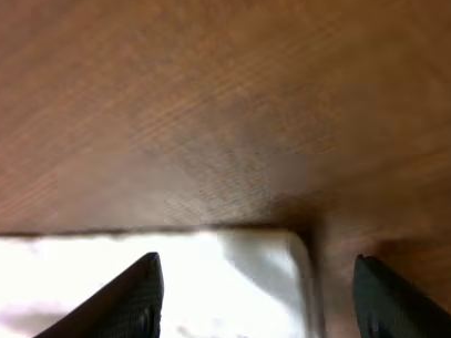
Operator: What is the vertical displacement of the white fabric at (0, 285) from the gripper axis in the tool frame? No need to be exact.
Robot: Offset is 7 centimeters down.
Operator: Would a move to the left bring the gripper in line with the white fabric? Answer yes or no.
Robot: yes
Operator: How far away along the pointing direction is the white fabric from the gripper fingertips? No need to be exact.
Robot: About 6 centimeters.
